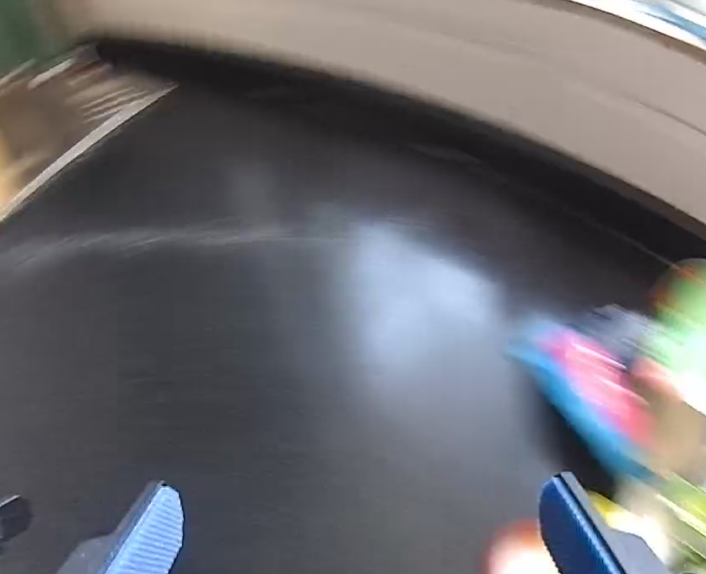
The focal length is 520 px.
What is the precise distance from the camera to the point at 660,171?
1.138 ft

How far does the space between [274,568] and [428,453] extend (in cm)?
11.5

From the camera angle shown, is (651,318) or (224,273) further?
(224,273)

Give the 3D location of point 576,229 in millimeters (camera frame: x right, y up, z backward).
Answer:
(183, 51, -399)

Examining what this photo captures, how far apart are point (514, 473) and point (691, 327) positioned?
139mm

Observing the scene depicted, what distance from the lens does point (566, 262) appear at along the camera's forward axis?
1.243 feet

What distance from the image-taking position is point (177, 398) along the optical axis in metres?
0.338

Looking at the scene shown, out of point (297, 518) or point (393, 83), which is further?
point (393, 83)

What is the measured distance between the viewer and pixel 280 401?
13.02 inches

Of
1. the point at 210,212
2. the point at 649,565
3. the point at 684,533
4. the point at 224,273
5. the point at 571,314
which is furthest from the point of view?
the point at 210,212

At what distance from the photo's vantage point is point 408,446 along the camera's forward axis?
304mm

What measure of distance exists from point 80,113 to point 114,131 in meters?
0.114

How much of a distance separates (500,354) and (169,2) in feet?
1.954

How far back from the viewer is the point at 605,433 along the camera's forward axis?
261 millimetres

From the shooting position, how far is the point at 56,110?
2.126 ft

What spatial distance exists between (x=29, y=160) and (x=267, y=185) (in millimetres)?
367

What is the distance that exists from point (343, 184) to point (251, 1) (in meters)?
0.250

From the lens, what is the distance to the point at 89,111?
613mm

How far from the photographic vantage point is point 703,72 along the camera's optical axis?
270 millimetres

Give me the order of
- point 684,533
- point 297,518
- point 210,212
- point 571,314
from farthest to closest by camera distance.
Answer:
point 210,212, point 571,314, point 297,518, point 684,533

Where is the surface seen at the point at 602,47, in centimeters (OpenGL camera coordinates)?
(17.5, 17.7, -31.4)

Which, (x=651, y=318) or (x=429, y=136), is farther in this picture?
(x=429, y=136)

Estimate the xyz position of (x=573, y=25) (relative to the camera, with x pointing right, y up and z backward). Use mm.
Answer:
(156, 193, -317)
